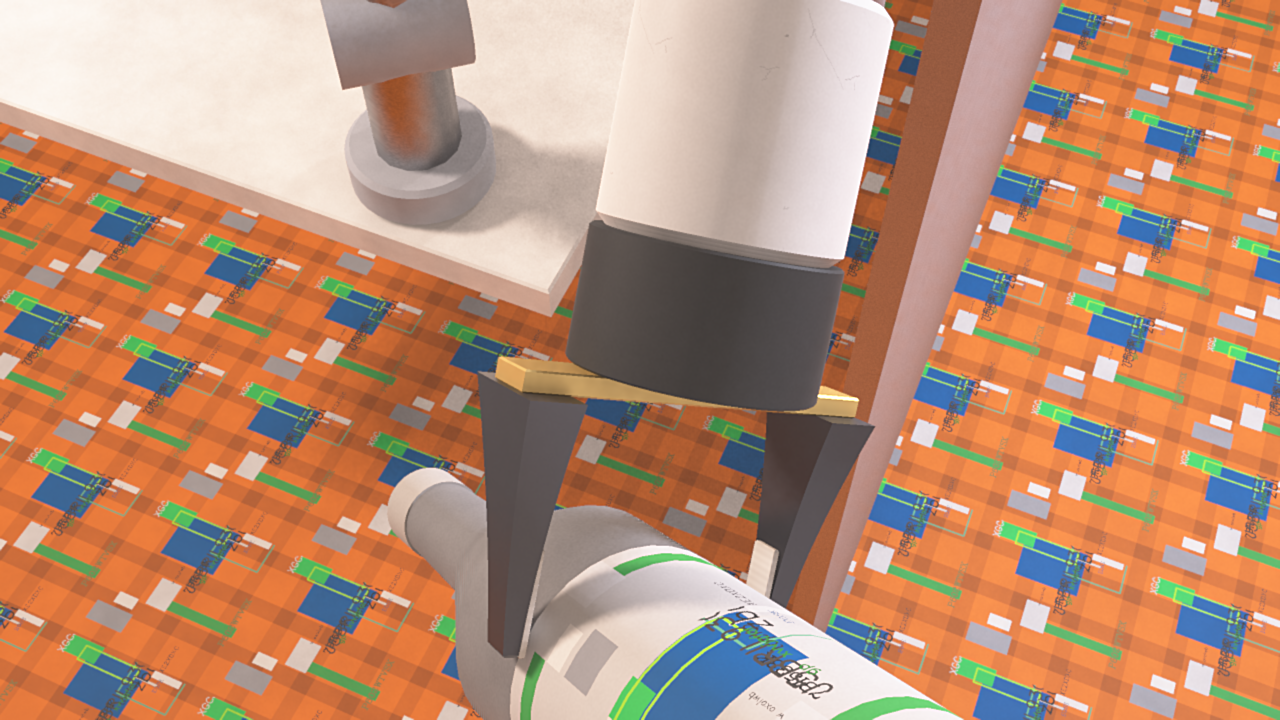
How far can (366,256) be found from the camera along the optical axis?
1807mm

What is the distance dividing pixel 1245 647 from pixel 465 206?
1.06 metres

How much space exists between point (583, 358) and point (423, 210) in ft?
1.97

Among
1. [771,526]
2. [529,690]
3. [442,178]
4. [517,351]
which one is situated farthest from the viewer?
[517,351]

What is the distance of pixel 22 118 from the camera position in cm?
101.7

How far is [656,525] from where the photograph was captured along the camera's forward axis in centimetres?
158.3

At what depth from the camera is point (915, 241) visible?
709 millimetres

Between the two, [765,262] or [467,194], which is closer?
[765,262]

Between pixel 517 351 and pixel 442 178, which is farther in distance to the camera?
pixel 517 351

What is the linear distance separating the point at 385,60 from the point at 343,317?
37.87 inches

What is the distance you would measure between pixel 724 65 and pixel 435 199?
24.22 inches

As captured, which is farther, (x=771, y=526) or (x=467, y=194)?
(x=467, y=194)

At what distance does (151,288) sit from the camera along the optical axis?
1.78 metres

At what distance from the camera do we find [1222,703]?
57.64 inches

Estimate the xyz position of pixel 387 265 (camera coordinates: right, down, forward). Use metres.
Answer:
(-0.335, -0.125, 1.799)

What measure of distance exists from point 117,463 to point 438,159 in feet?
2.94

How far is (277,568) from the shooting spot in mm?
1551

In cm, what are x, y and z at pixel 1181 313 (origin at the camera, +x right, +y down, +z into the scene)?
(70.2, -6.0, 175.8)

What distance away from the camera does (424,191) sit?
91.5 centimetres

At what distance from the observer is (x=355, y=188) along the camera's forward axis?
943 mm

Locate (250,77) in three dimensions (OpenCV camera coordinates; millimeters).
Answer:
(-294, -213, 1023)

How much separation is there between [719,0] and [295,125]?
729mm

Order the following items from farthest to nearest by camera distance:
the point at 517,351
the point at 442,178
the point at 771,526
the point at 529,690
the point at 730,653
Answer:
the point at 517,351
the point at 442,178
the point at 771,526
the point at 529,690
the point at 730,653
